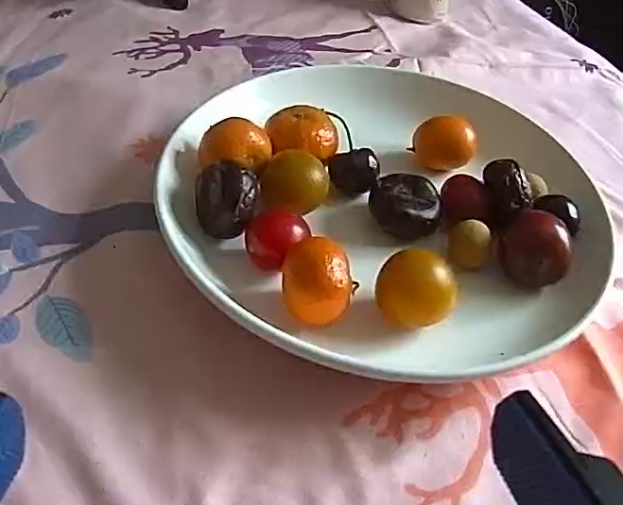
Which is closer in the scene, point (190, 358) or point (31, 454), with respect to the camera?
point (31, 454)

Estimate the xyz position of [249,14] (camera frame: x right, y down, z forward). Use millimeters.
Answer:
(-59, -235, 539)

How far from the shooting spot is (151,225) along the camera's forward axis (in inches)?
12.19

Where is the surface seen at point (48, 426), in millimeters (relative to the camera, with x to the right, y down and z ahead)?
(-110, 75, 221)

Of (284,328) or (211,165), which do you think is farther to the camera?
(211,165)

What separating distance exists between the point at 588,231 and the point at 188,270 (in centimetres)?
22.2

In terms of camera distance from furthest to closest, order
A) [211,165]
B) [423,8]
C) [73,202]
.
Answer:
[423,8] → [73,202] → [211,165]

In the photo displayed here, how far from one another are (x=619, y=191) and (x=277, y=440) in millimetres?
299

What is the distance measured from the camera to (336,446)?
234 millimetres

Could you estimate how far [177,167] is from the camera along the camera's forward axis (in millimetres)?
308

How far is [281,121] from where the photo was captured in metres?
0.330

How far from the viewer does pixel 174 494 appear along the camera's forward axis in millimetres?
209

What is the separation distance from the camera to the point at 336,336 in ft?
0.868

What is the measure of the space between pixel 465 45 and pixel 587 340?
0.320m

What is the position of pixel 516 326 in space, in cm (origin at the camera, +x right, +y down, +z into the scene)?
(10.3, 3.7, 27.7)

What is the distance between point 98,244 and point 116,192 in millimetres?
43

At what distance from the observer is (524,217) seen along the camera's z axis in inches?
11.28

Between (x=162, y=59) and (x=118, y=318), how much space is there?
0.861ft

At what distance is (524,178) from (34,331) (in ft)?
0.875

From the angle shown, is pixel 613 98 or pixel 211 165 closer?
pixel 211 165

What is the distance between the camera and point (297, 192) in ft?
0.991

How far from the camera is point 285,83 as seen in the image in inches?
15.00

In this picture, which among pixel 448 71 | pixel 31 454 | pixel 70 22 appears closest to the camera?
pixel 31 454
